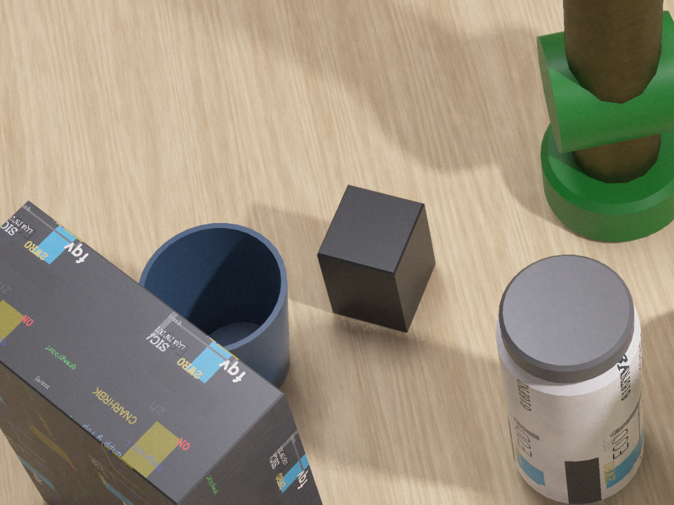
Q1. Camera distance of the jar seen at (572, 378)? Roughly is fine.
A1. 93 cm

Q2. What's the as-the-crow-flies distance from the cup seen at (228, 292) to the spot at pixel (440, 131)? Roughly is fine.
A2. 16 cm

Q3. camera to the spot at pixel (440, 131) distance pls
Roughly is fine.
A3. 117 cm

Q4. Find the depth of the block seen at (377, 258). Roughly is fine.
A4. 106 cm

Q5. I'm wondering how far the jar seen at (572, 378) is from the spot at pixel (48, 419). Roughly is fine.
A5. 23 cm

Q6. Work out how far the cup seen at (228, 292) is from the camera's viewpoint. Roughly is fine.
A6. 110 cm

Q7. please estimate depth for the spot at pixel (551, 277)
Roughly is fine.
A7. 95 cm

